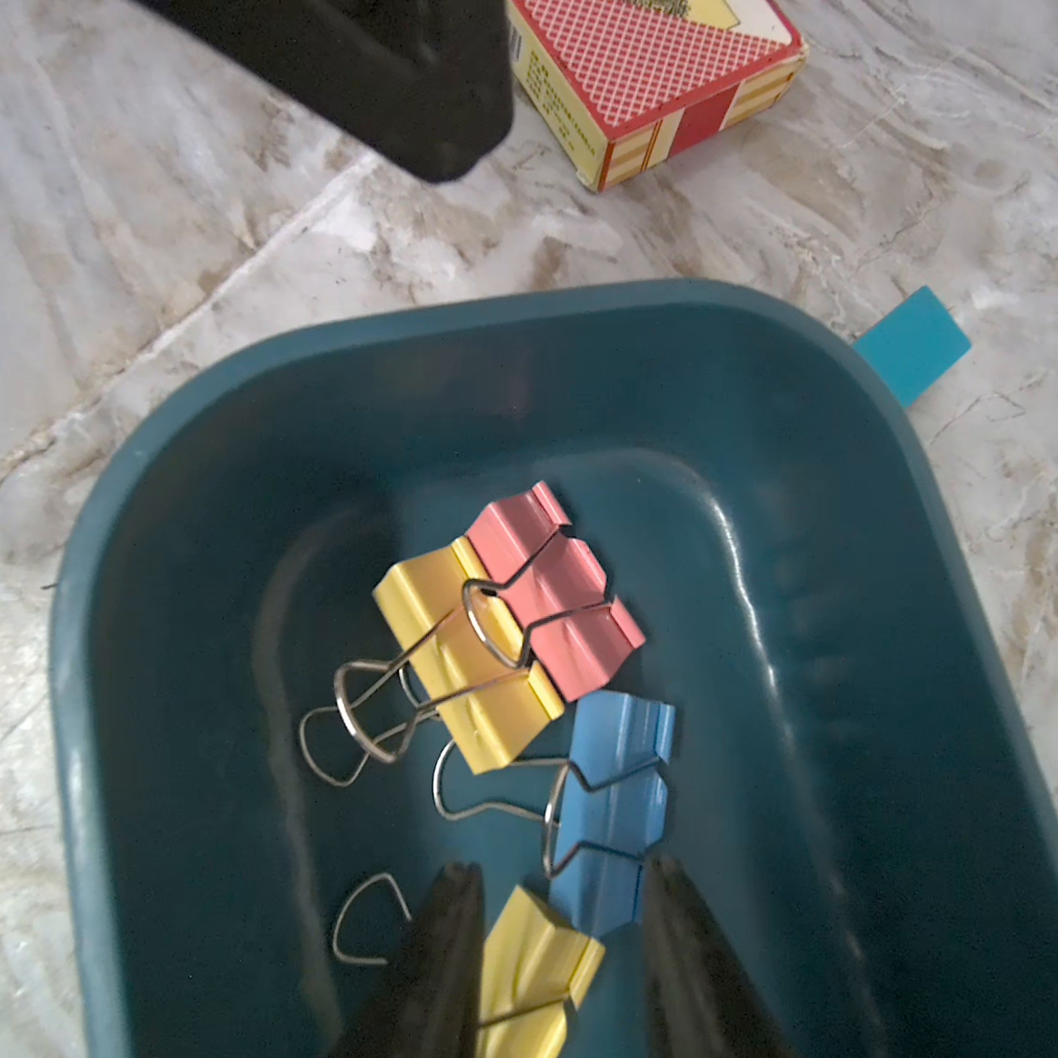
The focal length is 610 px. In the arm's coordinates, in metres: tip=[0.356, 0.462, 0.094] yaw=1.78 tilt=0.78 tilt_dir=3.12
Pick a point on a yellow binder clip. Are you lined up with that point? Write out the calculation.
Yellow binder clip: at (534, 964)
Spot straight below the gripper: (509, 828)
Offset right in the picture ≈ 0.004 m
Offset up in the picture ≈ -0.025 m
Picture right, in the arm's axes = (cos(yaw), sin(yaw)) = (cos(1.78), sin(1.78)) = (-0.208, 0.978)
Picture up, in the arm's axes = (-sin(yaw), cos(yaw)) = (-0.978, -0.208)
Move = offset right × picture right + offset up × picture up = 0.004 × (-0.208, 0.978) + (-0.025) × (-0.978, -0.208) = (0.024, 0.009) m
New position = tip + move = (0.356, 0.462) + (0.024, 0.009) = (0.380, 0.471) m
Length of the move = √(0.024² + 0.009²) = 0.026 m
Lined up (within 0.02 m)? 0.026 ≥ 0.02, so no
